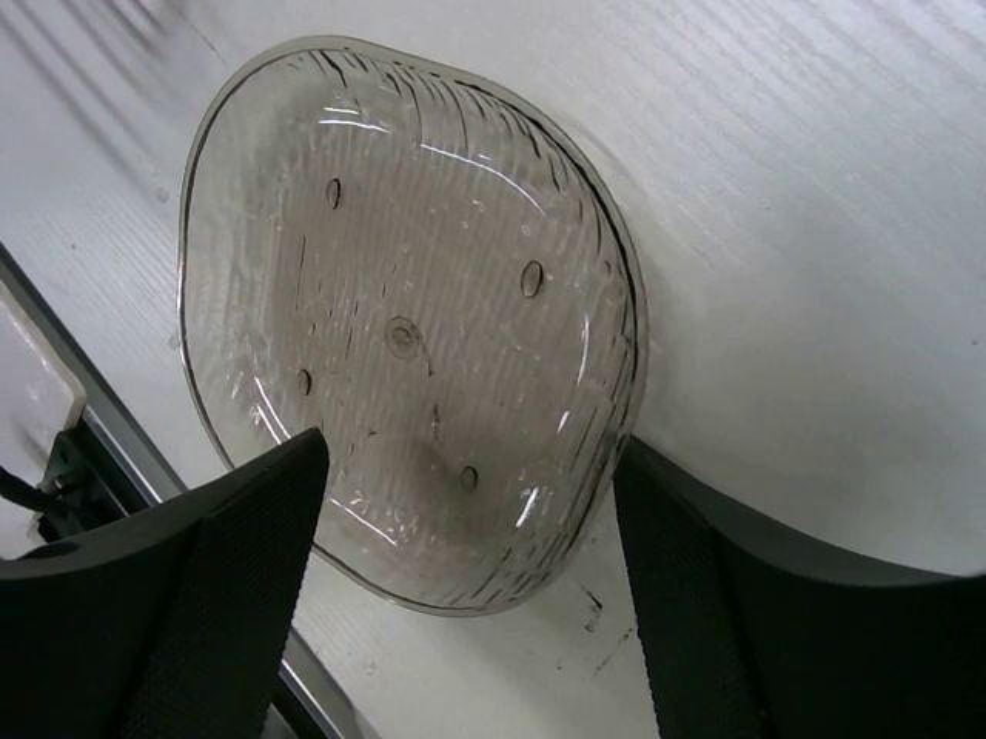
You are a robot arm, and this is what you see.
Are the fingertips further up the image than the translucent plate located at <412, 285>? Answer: No.
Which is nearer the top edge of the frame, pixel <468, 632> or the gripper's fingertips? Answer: The gripper's fingertips are closer to the top edge than pixel <468, 632>.
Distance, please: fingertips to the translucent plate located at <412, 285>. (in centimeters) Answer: Close to 4.9 cm.
